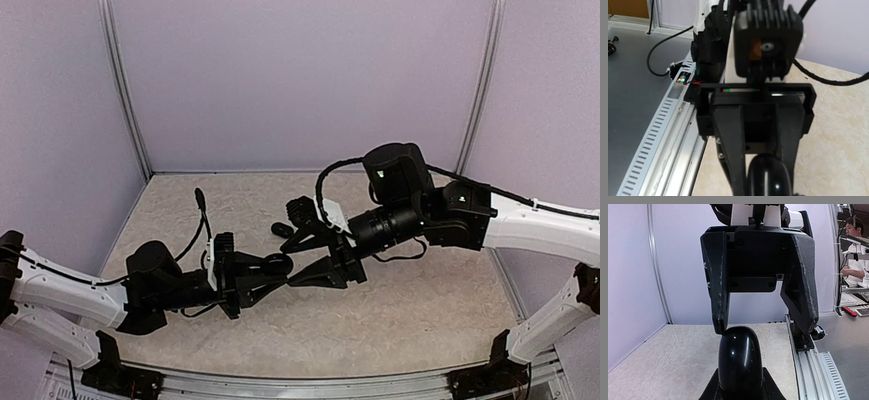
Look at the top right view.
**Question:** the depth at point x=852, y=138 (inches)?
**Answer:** About 18.6 in.

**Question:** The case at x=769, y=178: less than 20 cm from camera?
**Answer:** Yes.

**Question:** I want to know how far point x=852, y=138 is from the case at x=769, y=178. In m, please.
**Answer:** About 0.462 m.

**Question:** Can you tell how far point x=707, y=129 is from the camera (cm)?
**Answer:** About 17.9 cm.

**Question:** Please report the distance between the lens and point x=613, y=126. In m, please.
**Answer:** About 0.419 m.

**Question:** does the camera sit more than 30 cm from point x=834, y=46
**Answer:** Yes.

